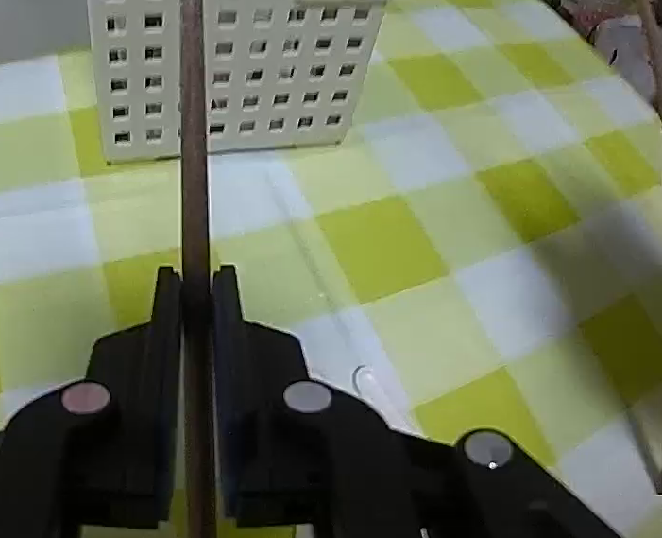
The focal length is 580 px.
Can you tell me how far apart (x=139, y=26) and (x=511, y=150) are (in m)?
0.257

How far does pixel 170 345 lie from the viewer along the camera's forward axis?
9.6 centimetres

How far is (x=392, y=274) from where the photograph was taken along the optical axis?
0.302m

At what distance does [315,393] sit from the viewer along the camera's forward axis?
88mm

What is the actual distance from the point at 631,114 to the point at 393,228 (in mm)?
276

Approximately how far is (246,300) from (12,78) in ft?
0.711

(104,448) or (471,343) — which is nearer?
(104,448)

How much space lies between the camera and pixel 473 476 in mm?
75

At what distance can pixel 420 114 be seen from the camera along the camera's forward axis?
37.9cm

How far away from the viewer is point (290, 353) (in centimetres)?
10.0

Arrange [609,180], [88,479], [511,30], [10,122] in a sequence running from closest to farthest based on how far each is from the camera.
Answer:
[88,479]
[10,122]
[609,180]
[511,30]

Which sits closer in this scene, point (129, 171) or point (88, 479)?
point (88, 479)

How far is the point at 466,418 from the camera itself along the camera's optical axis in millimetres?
264

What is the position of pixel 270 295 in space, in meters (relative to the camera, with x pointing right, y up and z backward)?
(-0.029, -0.013, -0.280)

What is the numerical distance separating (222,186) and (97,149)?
2.96 inches

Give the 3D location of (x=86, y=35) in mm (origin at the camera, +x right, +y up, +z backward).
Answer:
(-285, 272, -602)

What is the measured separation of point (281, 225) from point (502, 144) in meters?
0.173

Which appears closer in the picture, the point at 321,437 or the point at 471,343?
the point at 321,437

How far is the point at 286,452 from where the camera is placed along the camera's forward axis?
0.082 metres

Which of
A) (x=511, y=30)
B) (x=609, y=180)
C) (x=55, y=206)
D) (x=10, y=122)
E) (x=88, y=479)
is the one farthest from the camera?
(x=511, y=30)

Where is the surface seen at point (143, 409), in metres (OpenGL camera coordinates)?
(-0.027, -0.022, -0.083)

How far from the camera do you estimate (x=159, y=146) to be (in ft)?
0.970

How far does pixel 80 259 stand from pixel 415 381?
17.0 centimetres
